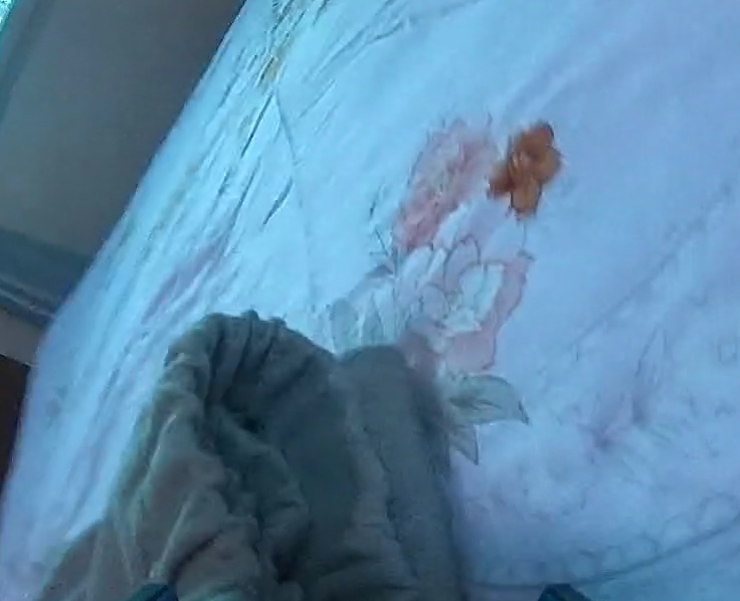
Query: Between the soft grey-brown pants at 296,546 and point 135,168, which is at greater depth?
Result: Point 135,168 is further away.
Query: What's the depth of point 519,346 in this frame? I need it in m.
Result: Roughly 0.176m from the viewpoint.
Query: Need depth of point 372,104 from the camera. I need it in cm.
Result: 34.6cm, roughly.
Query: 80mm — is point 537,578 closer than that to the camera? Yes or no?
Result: no
